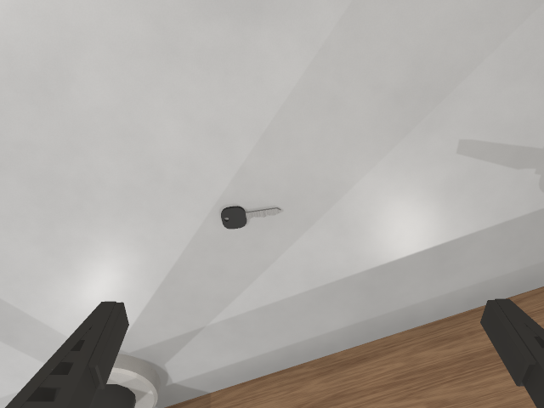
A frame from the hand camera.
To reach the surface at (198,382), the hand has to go left.
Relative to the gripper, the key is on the left.
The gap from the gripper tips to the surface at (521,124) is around 28.3 centimeters.
